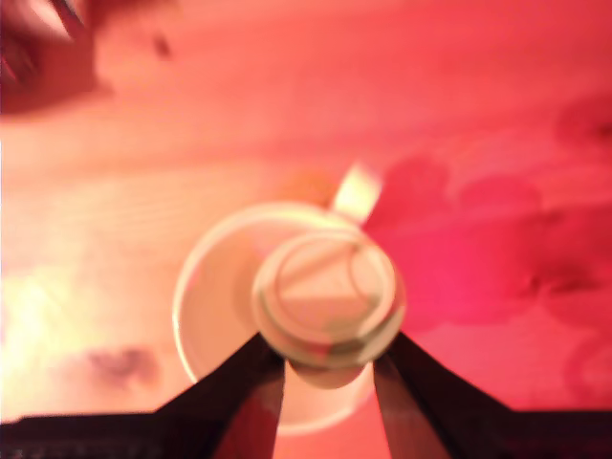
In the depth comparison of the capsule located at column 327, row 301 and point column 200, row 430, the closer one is point column 200, row 430.
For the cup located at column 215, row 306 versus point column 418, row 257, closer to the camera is the cup located at column 215, row 306.
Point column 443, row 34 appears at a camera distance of 0.23m.
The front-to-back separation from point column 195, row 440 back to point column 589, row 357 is 0.17m.
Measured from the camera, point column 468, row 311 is 0.23m away.
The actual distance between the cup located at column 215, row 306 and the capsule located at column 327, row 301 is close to 0.08m.
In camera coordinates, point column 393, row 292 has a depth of 0.09m.
